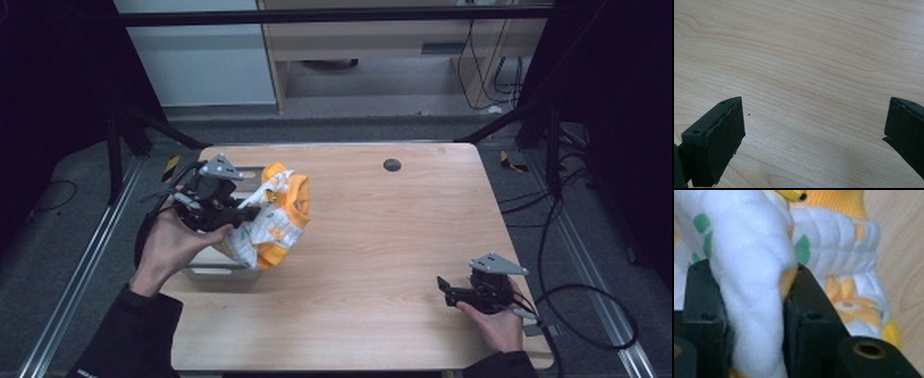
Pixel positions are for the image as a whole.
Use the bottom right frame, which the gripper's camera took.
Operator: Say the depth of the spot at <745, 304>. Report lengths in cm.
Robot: Roughly 8.6 centimetres from the viewpoint.
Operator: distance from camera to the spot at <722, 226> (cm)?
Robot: It's 8.9 centimetres away.
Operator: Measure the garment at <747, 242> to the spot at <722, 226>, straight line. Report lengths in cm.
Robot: Estimated: 0.7 centimetres.
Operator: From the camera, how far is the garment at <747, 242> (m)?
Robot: It's roughly 0.089 metres from the lens.
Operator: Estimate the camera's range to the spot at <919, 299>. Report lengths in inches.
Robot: 14.8 inches from the camera.
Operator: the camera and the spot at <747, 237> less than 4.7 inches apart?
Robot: yes
